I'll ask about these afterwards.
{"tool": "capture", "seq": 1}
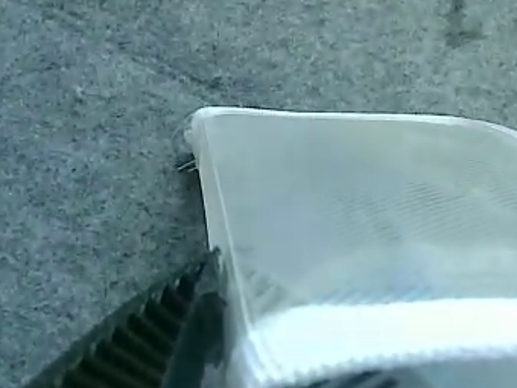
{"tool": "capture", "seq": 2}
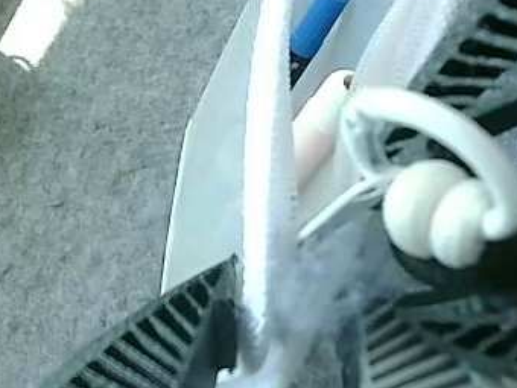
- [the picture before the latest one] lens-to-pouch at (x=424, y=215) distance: 23.3 centimetres
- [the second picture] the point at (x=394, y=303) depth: 9.9 centimetres
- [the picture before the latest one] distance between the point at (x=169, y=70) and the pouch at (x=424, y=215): 13.2 centimetres
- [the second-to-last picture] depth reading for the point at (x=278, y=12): 30.8 centimetres
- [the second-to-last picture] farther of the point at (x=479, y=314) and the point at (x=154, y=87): The point at (x=154, y=87)
